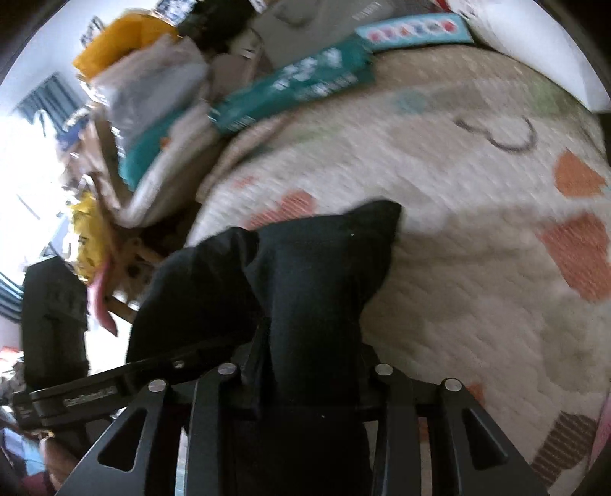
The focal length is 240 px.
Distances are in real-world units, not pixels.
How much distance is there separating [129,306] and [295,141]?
0.794 metres

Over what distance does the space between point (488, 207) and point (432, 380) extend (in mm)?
147

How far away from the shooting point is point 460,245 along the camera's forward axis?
0.151 meters

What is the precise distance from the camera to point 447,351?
0.426ft

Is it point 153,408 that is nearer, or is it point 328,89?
point 153,408

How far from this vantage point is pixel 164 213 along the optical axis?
50.7cm

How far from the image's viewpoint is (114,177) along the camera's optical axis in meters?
0.534

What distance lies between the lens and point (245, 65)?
0.506 m

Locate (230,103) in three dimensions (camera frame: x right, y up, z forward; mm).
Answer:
(-148, 331, 391)

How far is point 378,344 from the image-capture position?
6.20 inches

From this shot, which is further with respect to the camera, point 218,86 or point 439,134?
point 218,86

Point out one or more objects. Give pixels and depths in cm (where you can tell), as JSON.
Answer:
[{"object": "bedspread", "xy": [477, 286], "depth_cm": 13.6}, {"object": "pants", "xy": [317, 267]}]

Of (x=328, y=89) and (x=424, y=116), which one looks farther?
(x=328, y=89)

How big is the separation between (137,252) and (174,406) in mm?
853

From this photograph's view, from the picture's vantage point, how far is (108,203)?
58.5cm

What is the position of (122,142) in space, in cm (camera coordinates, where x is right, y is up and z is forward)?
(-48.5, 32.2, 43.0)

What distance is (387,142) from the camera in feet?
0.812

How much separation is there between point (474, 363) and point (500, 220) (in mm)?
113
